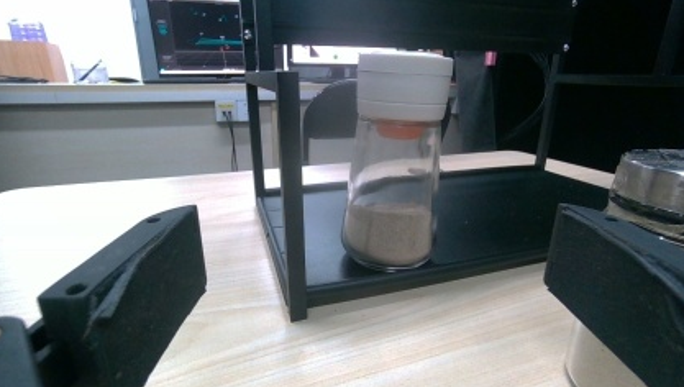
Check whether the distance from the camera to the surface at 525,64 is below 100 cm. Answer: No
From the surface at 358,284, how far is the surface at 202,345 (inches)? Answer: 4.5 in
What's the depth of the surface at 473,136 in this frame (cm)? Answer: 167.9 cm
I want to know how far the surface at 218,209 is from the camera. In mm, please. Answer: 460 mm
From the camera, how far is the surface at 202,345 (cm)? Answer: 22.4 cm
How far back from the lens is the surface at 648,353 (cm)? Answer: 6.5 cm
